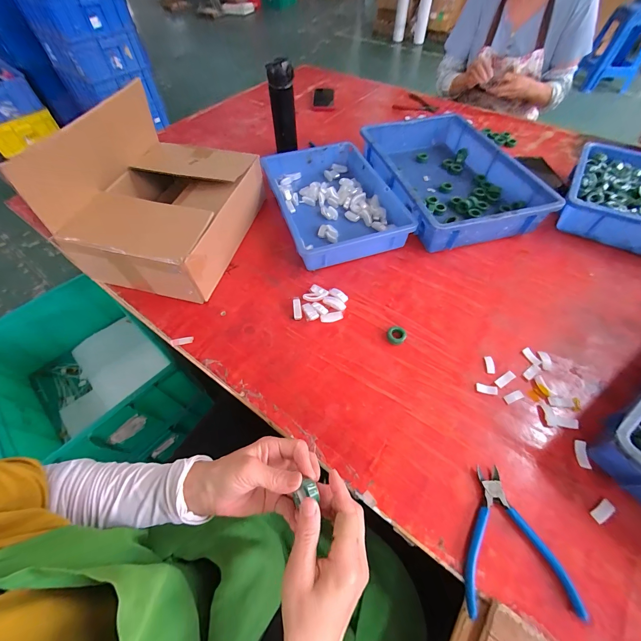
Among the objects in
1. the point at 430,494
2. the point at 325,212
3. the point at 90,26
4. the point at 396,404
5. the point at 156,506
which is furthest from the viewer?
the point at 90,26

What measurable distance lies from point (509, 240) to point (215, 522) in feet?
2.46

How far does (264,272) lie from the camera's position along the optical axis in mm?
595

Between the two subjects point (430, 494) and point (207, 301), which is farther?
point (207, 301)

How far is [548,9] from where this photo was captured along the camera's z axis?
0.95m

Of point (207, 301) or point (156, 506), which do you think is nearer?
point (156, 506)

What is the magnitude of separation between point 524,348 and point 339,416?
0.33 meters

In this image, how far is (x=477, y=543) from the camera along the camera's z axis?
338 millimetres

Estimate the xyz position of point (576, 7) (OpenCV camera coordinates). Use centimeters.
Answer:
(79.6, -97.3, 90.9)

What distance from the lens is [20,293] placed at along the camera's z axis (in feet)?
4.81

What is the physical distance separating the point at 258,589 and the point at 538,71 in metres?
1.60

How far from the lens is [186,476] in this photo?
0.32 metres

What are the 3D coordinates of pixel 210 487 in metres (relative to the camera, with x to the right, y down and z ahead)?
(-0.115, 0.173, 0.304)

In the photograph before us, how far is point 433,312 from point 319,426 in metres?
0.29

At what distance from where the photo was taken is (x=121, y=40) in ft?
5.54

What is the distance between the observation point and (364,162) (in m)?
0.70

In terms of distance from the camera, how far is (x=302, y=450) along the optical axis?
32.3 cm

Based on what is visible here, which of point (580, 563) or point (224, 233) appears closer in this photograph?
point (580, 563)

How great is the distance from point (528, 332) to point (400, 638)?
0.48 metres

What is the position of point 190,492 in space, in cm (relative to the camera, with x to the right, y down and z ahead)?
(-13.9, 18.4, 31.2)

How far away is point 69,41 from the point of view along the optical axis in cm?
166.7

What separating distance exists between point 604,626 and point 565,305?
452 millimetres

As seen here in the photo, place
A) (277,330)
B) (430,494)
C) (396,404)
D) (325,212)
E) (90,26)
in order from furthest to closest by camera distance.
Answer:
(90,26)
(325,212)
(277,330)
(396,404)
(430,494)
